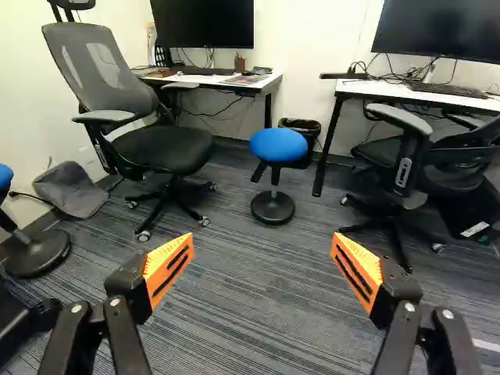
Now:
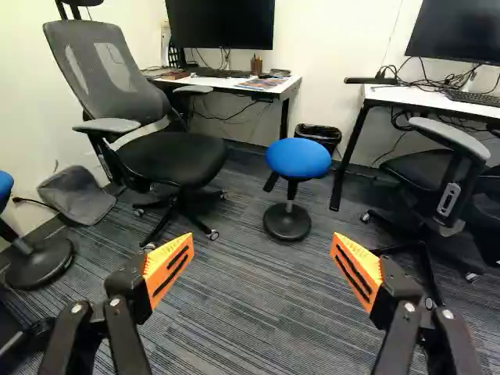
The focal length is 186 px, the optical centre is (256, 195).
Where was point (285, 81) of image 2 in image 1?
[267, 77]
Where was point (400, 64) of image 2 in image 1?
[369, 60]
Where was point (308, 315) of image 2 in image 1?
[292, 284]
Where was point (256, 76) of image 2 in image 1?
[240, 74]
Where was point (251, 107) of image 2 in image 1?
[236, 103]
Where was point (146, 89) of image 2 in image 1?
[135, 86]
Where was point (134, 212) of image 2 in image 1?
[127, 204]
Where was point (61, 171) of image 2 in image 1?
[55, 167]
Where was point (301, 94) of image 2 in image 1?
[282, 89]
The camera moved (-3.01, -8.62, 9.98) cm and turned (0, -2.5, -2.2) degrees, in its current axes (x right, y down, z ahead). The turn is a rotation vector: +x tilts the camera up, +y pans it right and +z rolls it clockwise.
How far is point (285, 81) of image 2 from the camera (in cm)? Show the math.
Match in image 1: (267, 77)
Lens distortion: small
Corrected for the turn = (267, 77) rotated by (0, 2.5, 2.2) degrees = (280, 77)
Disparity in x = 280 - 285 = -5 px, too small to triangulate
Depth by eye: about 129.9 cm
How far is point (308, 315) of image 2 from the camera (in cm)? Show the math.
Match in image 1: (292, 284)
Lens distortion: small
Corrected for the turn = (292, 284) rotated by (0, 2.5, 2.2) degrees = (297, 286)
Disparity in y = 286 - 315 = -29 px
Pixels from centre = 286 - 195 = 91 px
Depth = (focal length * move down - pixels from centre * move ahead) / disparity = (186 * (-8.62) - 91 * 9.98) / (-29) = (-1603.32 - 908.18) / (-29) = -2511.5 / (-29) = 86.6 cm
